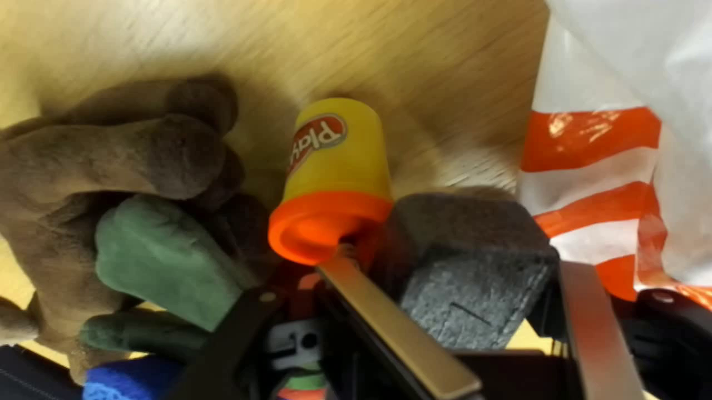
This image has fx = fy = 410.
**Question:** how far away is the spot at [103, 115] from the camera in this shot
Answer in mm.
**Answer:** 171 millimetres

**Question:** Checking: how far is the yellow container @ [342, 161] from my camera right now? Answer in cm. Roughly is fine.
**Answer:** 15 centimetres

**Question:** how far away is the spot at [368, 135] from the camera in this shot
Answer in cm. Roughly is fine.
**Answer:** 16 centimetres

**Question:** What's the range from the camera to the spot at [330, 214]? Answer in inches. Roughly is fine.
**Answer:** 6 inches

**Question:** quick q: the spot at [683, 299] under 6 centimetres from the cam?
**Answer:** Nope

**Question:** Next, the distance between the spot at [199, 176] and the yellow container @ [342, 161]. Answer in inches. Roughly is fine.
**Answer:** 2 inches

